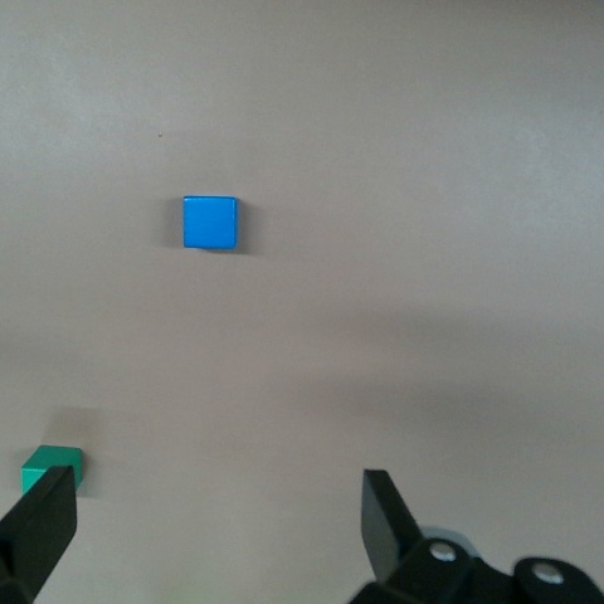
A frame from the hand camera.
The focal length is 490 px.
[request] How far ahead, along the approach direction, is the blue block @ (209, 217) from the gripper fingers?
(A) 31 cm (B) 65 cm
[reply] (A) 31 cm
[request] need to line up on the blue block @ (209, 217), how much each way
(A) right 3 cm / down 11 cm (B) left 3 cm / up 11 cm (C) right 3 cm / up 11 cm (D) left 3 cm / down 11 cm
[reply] (B) left 3 cm / up 11 cm
